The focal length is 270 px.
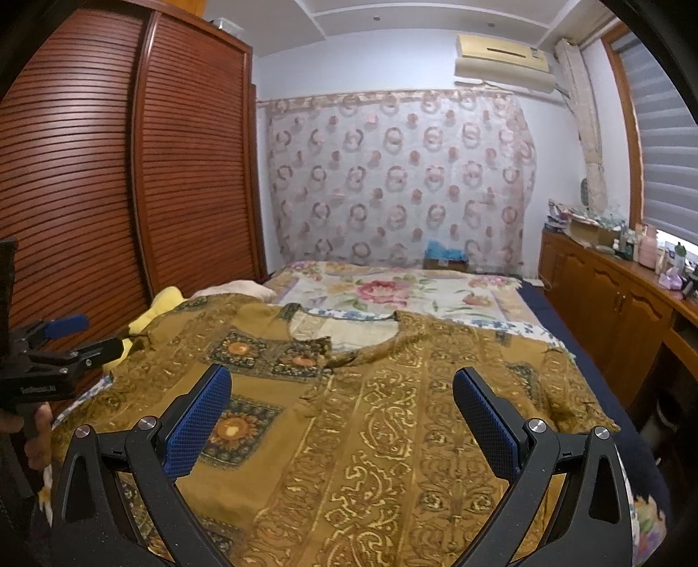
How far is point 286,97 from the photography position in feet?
6.236

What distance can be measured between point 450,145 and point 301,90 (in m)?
1.340

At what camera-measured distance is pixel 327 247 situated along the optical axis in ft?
7.571

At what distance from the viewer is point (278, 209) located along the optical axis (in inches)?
90.04

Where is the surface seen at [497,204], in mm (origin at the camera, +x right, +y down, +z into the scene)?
(1217, -654, 1783)

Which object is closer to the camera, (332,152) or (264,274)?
(264,274)

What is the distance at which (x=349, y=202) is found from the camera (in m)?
2.125

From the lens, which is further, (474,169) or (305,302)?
(474,169)

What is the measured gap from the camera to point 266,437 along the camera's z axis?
9.18 inches

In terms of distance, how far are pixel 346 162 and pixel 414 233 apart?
79.7 cm

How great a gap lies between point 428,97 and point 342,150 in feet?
2.761

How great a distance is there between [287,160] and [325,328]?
6.814 feet

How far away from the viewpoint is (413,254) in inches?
84.38

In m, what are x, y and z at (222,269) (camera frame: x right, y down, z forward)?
(-0.558, -0.088, 1.178)

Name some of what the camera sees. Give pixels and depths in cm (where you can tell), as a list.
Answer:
- wooden cabinet (611, 297)
- bed (393, 288): 132.7 cm

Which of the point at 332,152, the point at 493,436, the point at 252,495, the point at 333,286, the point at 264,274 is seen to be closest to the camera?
the point at 493,436

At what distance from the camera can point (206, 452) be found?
0.683 ft

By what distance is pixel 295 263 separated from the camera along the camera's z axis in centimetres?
162.6
